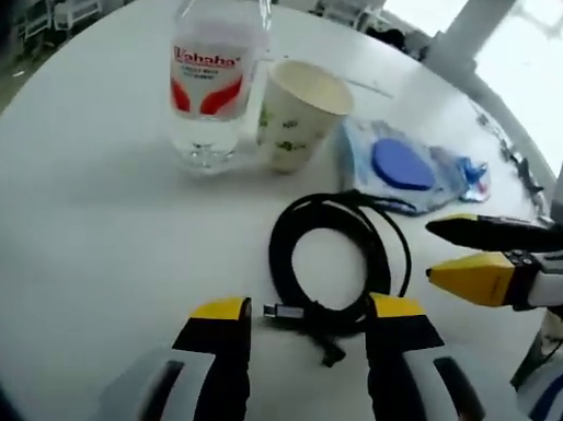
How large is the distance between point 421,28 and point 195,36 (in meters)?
3.739

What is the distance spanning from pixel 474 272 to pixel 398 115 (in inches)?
14.08

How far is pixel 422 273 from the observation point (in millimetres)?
194

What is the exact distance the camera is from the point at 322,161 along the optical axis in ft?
0.759

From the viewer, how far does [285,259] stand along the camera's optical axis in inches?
6.22

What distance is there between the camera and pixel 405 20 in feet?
7.432

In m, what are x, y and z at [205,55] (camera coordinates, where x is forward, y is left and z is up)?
(0.095, 0.041, 0.078)

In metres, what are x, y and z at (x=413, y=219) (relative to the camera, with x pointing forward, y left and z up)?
(0.228, -0.145, -0.011)

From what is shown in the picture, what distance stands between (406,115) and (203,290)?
1.429 feet

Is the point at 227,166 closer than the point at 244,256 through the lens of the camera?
No

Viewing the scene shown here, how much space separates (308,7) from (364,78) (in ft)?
9.173

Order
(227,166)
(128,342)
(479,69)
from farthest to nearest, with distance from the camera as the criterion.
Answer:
(479,69), (227,166), (128,342)

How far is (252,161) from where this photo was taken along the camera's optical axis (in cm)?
20.5

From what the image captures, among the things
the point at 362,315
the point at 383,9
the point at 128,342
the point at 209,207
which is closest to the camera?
the point at 128,342

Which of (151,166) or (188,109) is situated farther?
(151,166)

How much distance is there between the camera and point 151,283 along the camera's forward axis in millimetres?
132

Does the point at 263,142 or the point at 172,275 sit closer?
the point at 172,275

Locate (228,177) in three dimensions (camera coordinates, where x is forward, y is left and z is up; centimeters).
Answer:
(18.9, 4.4, 2.7)

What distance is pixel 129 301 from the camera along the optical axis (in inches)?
4.75

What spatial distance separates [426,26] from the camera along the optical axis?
197.7cm

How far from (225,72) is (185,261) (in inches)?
4.74

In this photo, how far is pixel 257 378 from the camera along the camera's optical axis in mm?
120

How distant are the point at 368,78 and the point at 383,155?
280 millimetres
